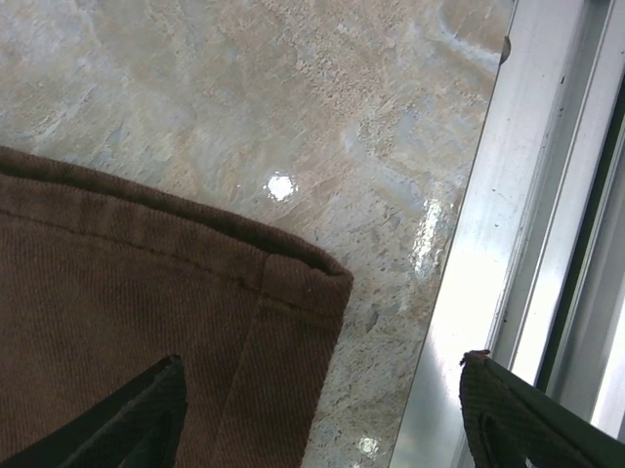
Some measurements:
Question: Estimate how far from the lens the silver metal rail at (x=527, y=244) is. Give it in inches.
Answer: I'd say 4.9 inches.

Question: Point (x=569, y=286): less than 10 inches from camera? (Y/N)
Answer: Y

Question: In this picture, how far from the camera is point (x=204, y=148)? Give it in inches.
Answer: Estimated at 4.5 inches.

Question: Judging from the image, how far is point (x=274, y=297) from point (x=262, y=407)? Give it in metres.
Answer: It comes to 0.031 metres.

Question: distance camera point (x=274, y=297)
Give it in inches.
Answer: Point (x=274, y=297) sits about 4.3 inches away.

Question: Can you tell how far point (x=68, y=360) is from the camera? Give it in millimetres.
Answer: I'd say 114 millimetres.

